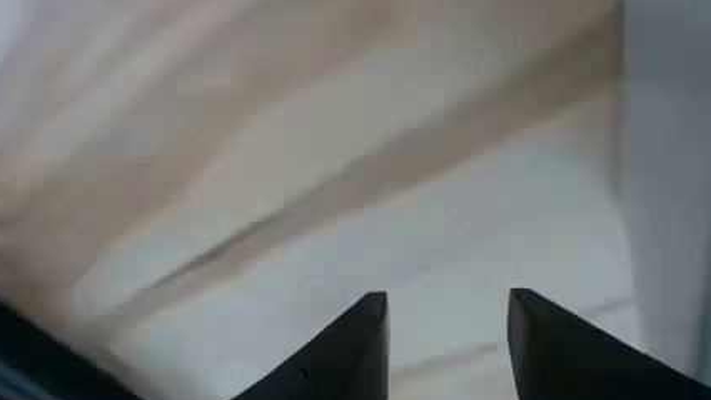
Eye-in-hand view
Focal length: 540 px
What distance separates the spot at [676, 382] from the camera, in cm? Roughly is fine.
Roughly 6 cm from the viewpoint.
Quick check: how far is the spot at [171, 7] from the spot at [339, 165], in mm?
Around 63 mm, point to point.
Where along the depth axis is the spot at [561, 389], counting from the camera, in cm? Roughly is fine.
Depth: 8 cm.
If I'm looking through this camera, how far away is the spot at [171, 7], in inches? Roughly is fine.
6 in from the camera.
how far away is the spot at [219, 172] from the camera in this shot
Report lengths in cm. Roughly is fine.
Its depth is about 18 cm.
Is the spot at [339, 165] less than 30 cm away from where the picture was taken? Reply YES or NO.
YES
